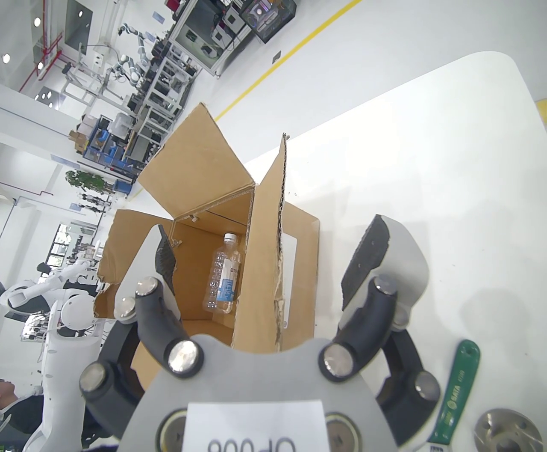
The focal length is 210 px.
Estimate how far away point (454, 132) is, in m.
0.254
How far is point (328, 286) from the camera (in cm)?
33.1
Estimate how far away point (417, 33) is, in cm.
97.6
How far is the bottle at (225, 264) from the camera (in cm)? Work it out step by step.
Actual span ≈ 17.6 cm
Opposite edges: (216, 311), (232, 233)
Span in the image = √((232 - 216)² + (311 - 233)²) = 80 px
Distance = focal length · actual span / span in the image = 210 · 17.6 / 80 = 46.2 cm
